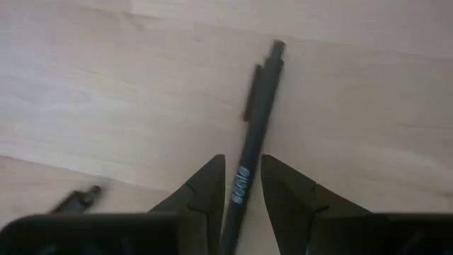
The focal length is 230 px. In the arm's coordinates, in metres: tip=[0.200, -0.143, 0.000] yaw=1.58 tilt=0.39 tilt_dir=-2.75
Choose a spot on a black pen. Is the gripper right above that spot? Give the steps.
Black pen: pixel (255, 121)
Going straight down, the gripper lands at: (249, 161)
Offset right in the image ≈ 0.003 m
Offset up in the image ≈ 0.020 m
Image right, in the arm's axes = (cos(yaw), sin(yaw)) = (cos(1.58), sin(1.58)) = (-0.009, 1.000)
Image up, in the arm's axes = (-sin(yaw), cos(yaw)) = (-1.000, -0.009)
Move = offset right · image right + offset up · image up = 0.003 · (-0.009, 1.000) + 0.020 · (-1.000, -0.009) = (-0.020, 0.003) m
Target = tip + move = (0.200, -0.143) + (-0.020, 0.003) = (0.180, -0.140) m
Length of the move = √((-0.020)² + 0.003²) = 0.02022 m
Lined up (within 0.02 m)? 0.02022 ≥ 0.02, so no
